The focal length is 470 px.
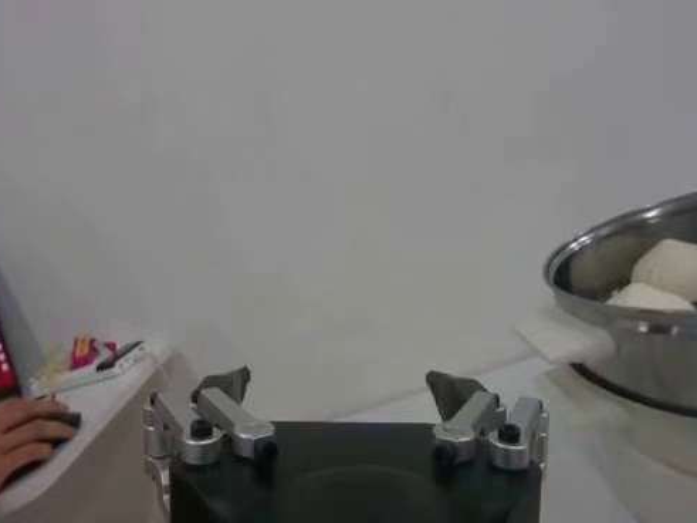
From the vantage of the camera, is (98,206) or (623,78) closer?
(623,78)

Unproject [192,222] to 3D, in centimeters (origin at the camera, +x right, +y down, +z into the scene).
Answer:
(-23.6, -5.8, 69.1)

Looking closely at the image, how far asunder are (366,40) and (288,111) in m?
0.141

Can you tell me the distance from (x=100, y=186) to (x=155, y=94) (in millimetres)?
163

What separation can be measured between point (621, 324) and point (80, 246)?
0.719 m

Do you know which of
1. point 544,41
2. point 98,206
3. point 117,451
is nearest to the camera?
point 544,41

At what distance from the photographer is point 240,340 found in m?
0.731

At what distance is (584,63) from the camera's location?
2.070 ft

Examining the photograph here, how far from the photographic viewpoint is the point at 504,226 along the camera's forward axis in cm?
68.1

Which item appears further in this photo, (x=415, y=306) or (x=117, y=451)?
(x=117, y=451)

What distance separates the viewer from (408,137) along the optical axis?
65.6 centimetres

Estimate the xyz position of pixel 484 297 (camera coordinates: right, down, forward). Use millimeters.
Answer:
(201, 54, 705)

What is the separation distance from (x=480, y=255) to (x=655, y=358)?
0.386 metres

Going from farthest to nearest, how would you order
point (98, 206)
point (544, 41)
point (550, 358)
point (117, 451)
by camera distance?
point (117, 451) > point (98, 206) > point (544, 41) > point (550, 358)

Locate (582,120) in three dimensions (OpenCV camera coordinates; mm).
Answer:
(317, -191, 647)

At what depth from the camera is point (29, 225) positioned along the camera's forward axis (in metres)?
0.702

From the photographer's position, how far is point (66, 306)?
2.397 ft

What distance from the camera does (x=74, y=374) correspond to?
0.660 metres

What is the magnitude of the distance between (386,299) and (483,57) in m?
0.359

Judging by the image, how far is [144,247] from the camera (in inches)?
27.68

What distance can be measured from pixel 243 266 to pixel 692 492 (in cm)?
56.5

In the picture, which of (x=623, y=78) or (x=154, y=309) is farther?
(x=154, y=309)

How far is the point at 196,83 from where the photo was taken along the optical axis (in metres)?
0.646
